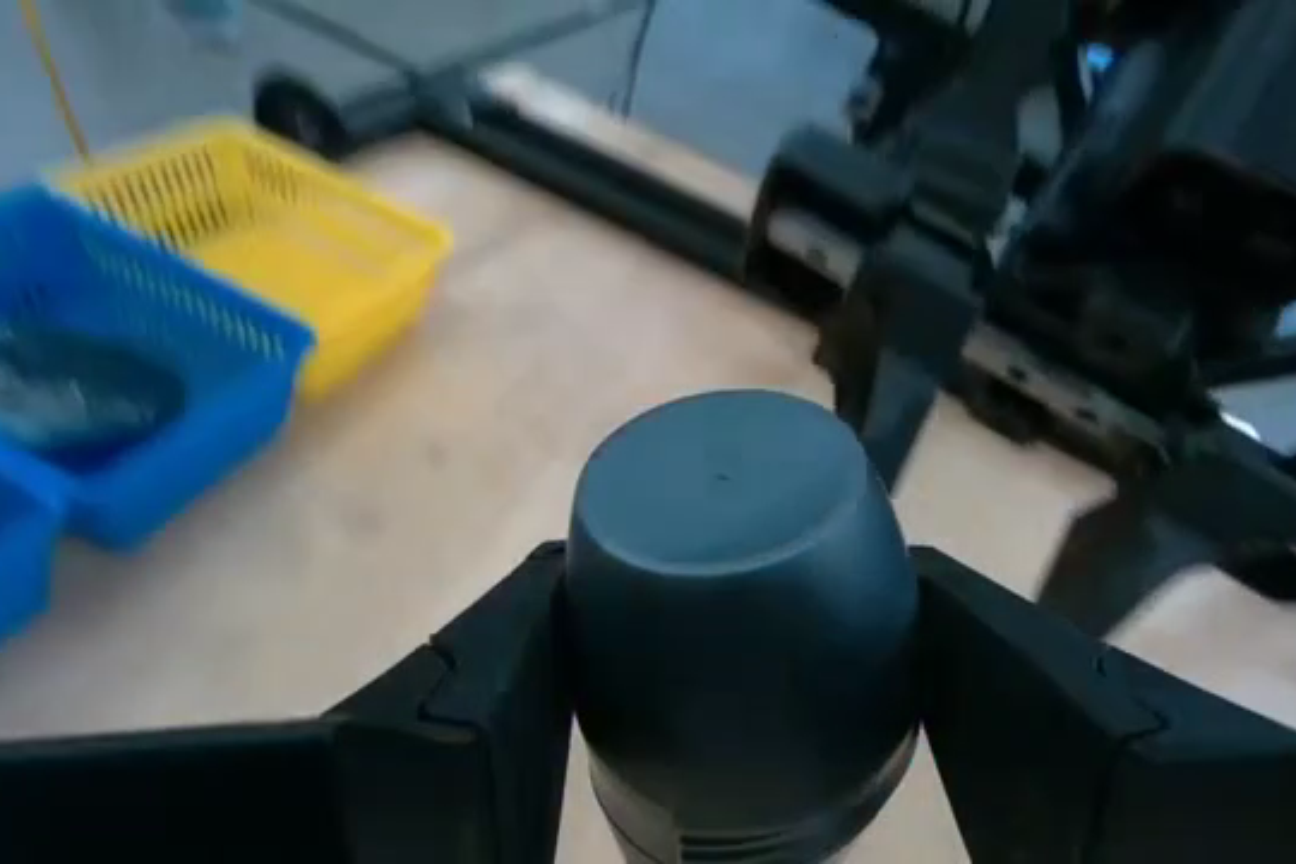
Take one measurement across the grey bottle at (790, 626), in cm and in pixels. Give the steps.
Physical size ≈ 3.9 cm
Endpoints: (570, 626), (918, 626)
Size in the image = 918 - 570 = 348 px
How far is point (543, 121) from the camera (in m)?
0.632
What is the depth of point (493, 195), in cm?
56.0
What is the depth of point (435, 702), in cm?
6.5
